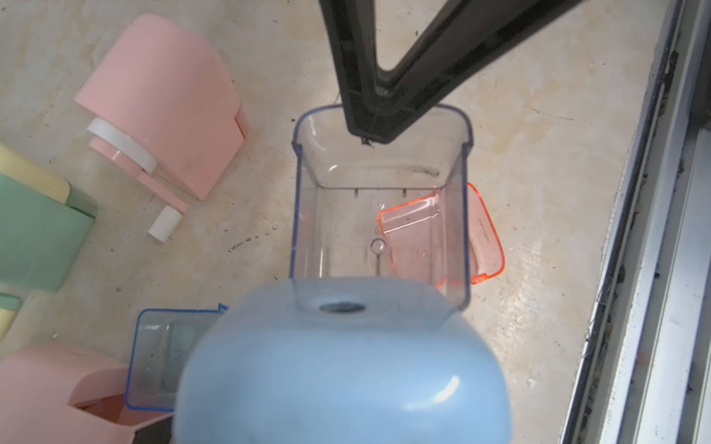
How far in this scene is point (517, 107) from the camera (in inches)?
10.49

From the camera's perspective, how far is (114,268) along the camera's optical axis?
0.703ft

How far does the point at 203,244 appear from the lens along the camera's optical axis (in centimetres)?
22.2

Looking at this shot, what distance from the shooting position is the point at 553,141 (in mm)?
260

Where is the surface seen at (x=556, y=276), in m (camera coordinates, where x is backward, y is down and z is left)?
(-0.231, 0.032, -0.123)

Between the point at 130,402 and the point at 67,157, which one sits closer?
the point at 130,402

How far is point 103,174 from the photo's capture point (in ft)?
0.76

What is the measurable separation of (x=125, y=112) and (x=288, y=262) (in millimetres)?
115

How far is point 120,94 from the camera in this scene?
16.6 cm

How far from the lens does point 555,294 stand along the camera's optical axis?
0.748 ft

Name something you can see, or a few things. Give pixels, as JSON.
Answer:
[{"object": "light blue pencil sharpener", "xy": [341, 410]}, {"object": "clear tray", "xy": [378, 206]}]

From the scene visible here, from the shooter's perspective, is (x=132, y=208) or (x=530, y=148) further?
(x=530, y=148)

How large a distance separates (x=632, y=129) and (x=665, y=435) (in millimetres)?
182

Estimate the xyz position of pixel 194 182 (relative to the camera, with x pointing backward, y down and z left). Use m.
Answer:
(-0.208, -0.021, 0.097)

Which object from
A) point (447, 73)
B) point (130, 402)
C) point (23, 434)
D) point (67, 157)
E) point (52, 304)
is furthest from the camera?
point (67, 157)

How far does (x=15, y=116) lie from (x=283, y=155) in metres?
0.20

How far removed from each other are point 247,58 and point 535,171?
218mm

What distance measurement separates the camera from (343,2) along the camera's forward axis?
7.5 cm
